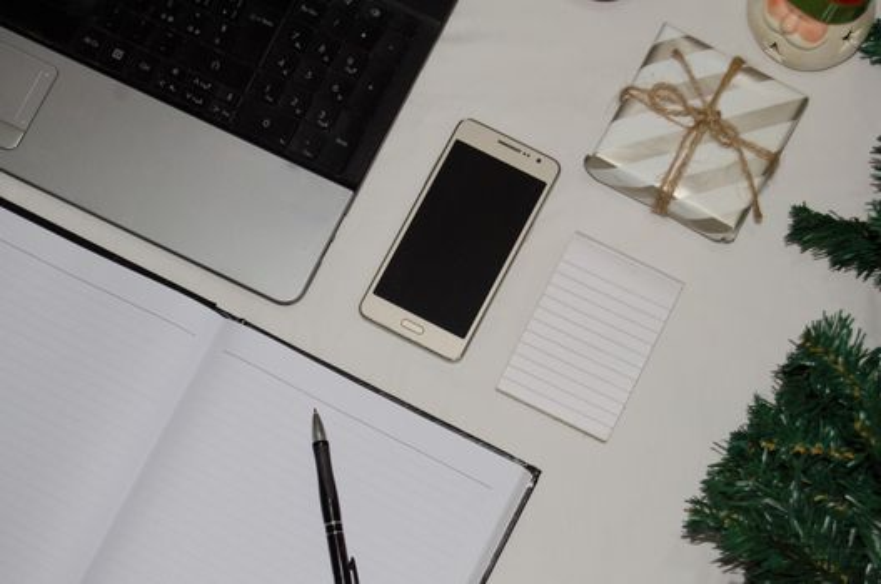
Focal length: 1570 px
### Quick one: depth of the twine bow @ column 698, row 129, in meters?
0.979 meters

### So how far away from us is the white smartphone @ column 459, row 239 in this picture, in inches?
38.6 inches

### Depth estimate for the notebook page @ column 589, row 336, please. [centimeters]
97.6 centimeters

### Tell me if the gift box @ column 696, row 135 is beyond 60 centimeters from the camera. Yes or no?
yes

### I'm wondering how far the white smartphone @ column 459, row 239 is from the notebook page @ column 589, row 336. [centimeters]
10.1 centimeters

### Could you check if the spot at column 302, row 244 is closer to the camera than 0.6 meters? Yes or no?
no

